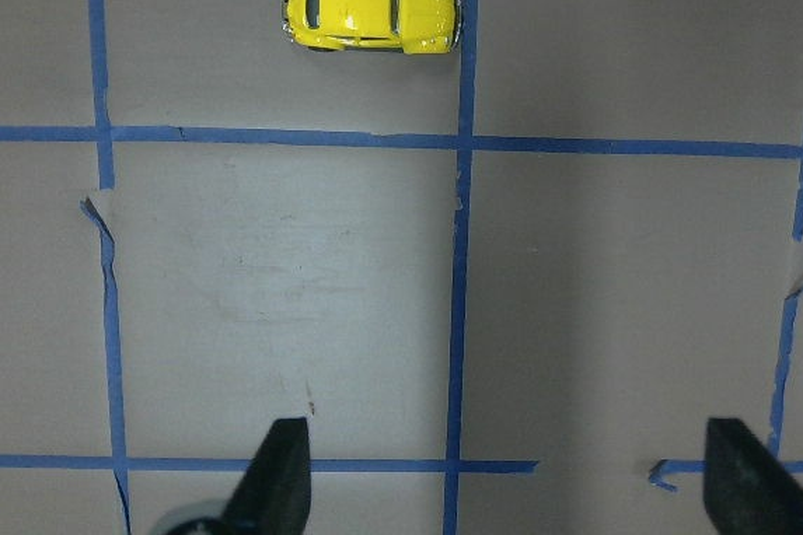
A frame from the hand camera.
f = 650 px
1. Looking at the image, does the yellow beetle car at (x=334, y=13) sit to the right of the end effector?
no
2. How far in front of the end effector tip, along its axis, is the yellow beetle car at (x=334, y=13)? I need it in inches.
about 10.1 in
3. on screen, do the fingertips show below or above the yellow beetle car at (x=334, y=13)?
below
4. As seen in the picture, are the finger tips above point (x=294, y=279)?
no
